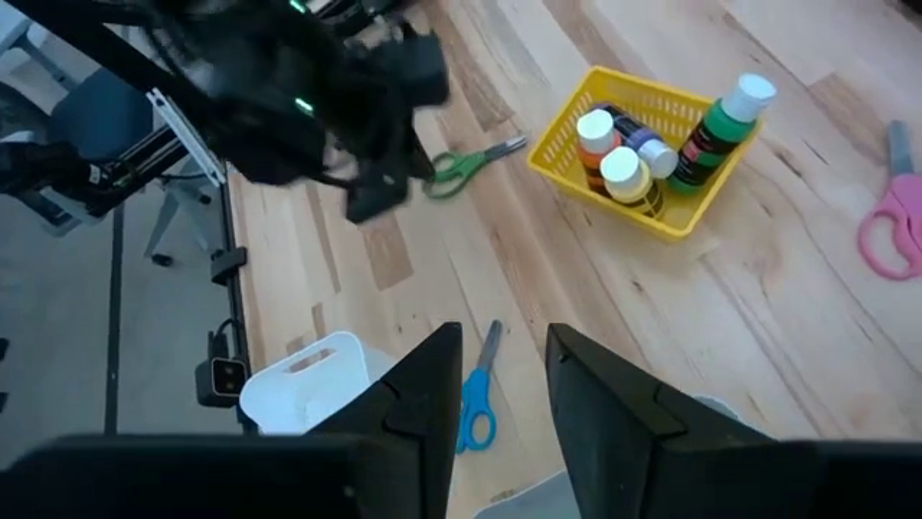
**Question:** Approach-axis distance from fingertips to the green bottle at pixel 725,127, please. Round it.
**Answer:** ~25 centimeters

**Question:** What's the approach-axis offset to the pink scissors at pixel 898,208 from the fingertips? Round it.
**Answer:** ~24 centimeters

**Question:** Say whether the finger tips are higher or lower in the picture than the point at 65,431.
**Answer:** higher

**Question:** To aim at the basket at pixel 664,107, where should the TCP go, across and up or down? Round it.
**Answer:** right by 16 centimeters; up by 4 centimeters

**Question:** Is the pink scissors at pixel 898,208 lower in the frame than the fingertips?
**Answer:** no

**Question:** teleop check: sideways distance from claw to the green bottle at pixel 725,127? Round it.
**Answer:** right by 18 centimeters

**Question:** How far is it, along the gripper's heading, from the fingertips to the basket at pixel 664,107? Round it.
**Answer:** ~32 centimeters

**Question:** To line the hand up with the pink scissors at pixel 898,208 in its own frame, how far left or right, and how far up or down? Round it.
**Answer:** right by 31 centimeters; down by 3 centimeters

